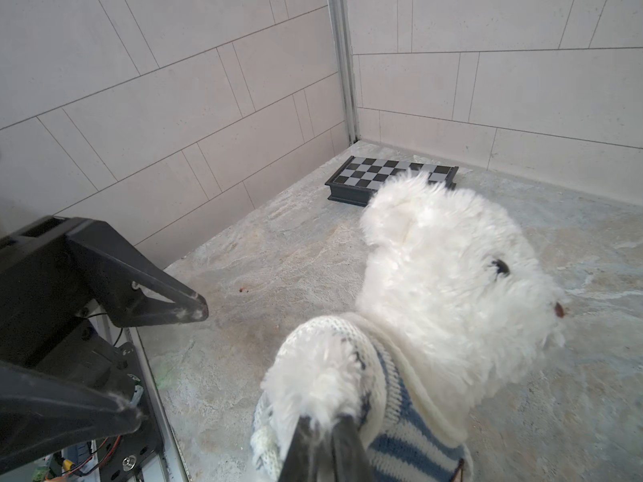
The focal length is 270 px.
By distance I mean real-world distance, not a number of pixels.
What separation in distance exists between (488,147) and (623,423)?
493 millimetres

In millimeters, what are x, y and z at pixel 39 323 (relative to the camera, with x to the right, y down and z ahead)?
(-147, 40, 138)

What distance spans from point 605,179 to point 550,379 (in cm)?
38.2

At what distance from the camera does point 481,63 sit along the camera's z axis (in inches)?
21.04

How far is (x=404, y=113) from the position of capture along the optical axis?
27.94 inches

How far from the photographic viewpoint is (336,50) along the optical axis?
2.425ft

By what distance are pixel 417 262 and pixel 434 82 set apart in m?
0.608

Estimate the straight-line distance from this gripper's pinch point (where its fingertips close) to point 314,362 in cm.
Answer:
1.7

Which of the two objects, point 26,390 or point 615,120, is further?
point 615,120

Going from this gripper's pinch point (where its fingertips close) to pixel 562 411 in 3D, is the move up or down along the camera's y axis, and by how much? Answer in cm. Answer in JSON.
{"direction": "down", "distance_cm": 11.0}

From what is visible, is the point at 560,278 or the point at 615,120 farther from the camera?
the point at 615,120

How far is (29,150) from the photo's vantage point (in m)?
0.455

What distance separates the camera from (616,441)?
248mm

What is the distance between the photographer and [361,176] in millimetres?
604

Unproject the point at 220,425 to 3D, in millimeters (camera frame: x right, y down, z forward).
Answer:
(-130, 223, 332)

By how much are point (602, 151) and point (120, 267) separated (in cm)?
67.4

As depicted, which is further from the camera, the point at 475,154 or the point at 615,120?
the point at 475,154

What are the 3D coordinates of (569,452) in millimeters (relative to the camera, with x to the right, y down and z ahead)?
(239, 190, 249)

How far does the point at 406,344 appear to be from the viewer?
13.1 cm

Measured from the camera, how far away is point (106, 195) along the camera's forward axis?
0.537 m

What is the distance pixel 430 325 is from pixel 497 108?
57.9cm

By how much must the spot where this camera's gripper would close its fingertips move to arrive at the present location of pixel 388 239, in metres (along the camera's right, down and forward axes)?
(0.041, -0.057, 0.070)

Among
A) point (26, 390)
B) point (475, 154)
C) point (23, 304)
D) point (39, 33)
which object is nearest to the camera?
point (26, 390)

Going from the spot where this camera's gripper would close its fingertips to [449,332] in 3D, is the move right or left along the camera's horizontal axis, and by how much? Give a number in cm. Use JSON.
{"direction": "right", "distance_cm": 6.4}

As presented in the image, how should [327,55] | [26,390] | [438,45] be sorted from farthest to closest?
1. [327,55]
2. [438,45]
3. [26,390]

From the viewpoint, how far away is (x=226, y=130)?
2.099 feet

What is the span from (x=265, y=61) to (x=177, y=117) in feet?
0.763
